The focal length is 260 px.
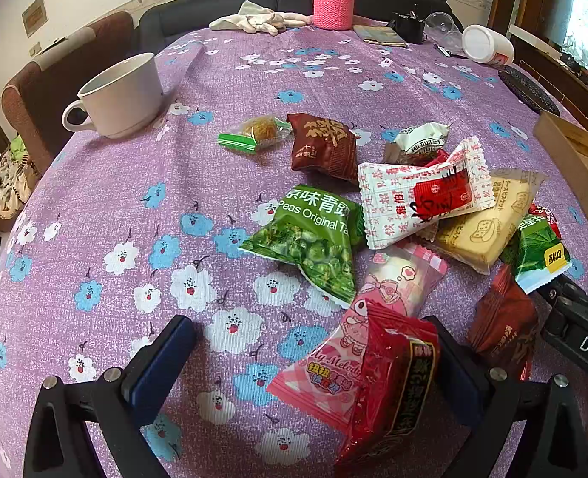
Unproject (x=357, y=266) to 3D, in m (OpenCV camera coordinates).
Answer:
(0.031, 0.013, 0.125)

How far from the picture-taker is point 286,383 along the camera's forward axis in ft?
0.282

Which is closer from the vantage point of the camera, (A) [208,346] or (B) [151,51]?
(A) [208,346]

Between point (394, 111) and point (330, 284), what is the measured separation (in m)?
0.186

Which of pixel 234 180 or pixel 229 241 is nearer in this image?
pixel 229 241

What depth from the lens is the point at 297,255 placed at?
108 millimetres

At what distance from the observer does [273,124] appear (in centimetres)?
17.2

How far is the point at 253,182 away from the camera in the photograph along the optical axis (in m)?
0.162

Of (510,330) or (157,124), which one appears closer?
(510,330)

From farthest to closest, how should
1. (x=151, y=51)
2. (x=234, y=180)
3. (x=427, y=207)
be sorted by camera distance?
(x=151, y=51) > (x=234, y=180) > (x=427, y=207)

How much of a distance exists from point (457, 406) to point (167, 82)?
0.381 metres

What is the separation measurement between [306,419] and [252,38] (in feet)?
1.716

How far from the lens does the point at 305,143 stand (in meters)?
0.141

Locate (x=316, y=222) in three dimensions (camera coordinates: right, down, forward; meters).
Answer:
(0.009, -0.007, 0.109)

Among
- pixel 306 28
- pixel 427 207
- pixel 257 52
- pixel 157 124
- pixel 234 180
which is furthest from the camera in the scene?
pixel 306 28

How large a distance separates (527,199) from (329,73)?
236 mm

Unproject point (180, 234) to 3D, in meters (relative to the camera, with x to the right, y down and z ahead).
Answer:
(-0.065, -0.002, 0.140)

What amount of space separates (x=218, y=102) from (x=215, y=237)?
0.526ft

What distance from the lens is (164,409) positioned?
0.297 ft

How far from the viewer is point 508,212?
0.103m

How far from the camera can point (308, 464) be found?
7.8 centimetres

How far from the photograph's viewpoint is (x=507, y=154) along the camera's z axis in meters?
0.174
